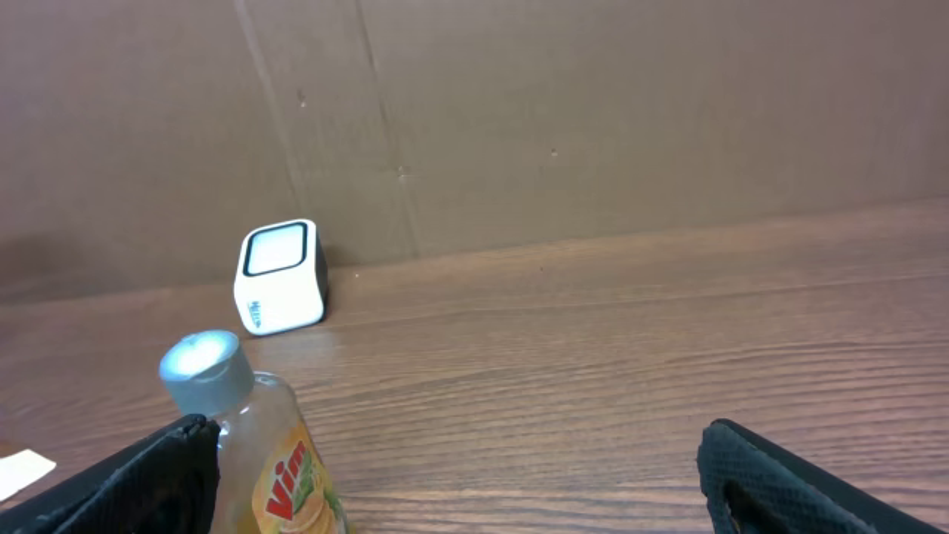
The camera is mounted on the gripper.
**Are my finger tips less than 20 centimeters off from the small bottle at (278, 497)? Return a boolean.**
true

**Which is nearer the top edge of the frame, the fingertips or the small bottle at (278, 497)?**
the fingertips

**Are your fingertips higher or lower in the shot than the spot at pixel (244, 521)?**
higher

